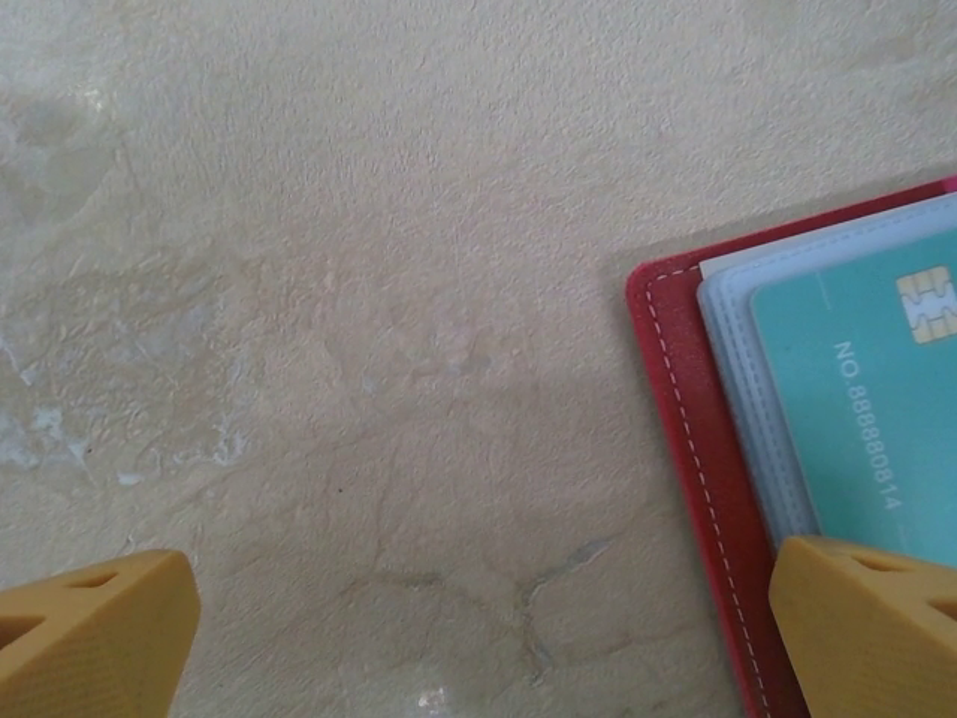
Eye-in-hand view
Measured from the fingertips in the gripper frame, the red card holder seen at (669, 328) lies 0.03 m right, 0.03 m up and 0.03 m forward.
The z-distance from the camera to the teal credit card seen at (859, 332) is 0.09 m.
Aligning the TCP with the teal credit card seen at (859, 332) requires a shift to the right.
